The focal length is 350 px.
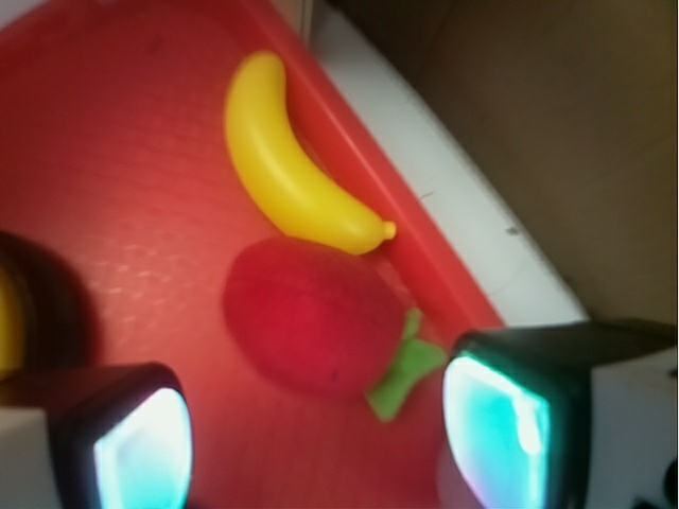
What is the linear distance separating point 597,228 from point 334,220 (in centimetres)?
10.8

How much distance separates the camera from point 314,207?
0.371 feet

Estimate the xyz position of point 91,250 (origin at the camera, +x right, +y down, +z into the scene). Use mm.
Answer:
(-81, -3, 120)

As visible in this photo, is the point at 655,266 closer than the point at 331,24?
Yes

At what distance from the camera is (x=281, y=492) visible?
110 millimetres

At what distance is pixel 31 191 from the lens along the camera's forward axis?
0.399ft

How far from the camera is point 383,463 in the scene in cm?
11.6

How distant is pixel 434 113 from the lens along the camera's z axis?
0.551 feet

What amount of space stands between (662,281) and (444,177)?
94mm

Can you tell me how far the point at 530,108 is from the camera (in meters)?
0.131

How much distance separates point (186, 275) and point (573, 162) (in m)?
0.151

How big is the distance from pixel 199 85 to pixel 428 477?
6.80 inches

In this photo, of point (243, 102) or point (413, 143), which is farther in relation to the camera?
point (413, 143)

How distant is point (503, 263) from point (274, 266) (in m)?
0.107

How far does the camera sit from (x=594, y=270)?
0.464ft

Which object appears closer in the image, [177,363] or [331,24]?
[177,363]

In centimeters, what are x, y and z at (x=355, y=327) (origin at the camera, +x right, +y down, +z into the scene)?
(0.8, 1.7, 8.9)

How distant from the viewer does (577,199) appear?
0.134 m

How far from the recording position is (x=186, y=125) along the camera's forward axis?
0.136 metres

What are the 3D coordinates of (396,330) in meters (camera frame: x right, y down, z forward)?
(0.021, 0.020, 0.098)

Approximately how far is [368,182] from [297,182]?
0.027 meters
